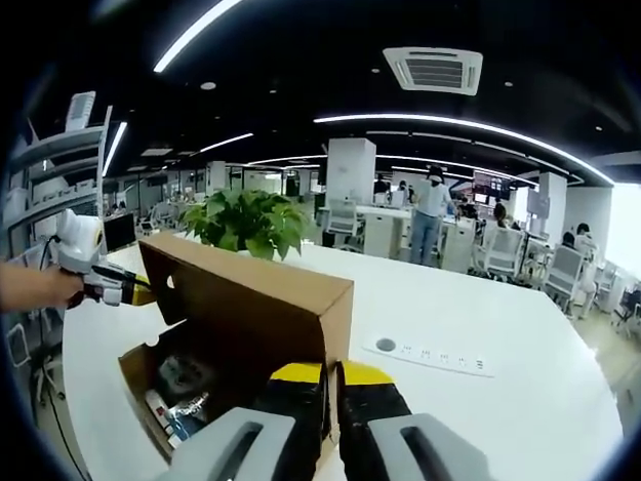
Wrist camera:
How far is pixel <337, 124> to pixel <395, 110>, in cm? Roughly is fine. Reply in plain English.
The real-world distance between pixel <337, 124> and pixel <395, 110> is approximately 167 cm.

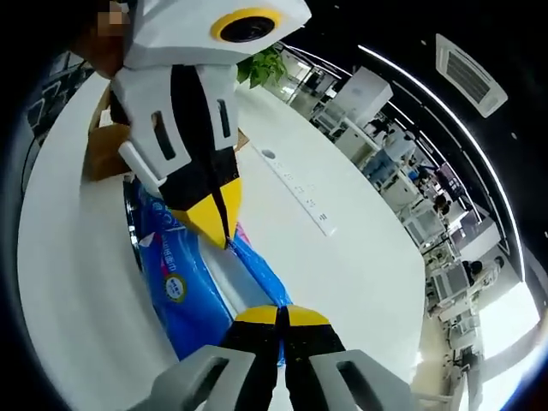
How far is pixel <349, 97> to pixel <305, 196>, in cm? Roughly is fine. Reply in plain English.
The real-world distance between pixel <349, 97> and pixel <305, 196> is approximately 544 cm.

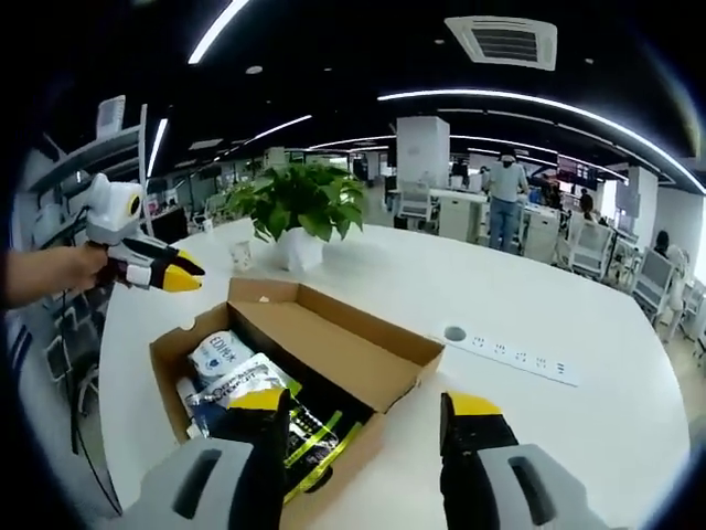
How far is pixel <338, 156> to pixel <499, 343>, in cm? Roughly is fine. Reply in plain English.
The real-world distance between pixel <338, 156> and pixel <499, 343> is approximately 589 cm.

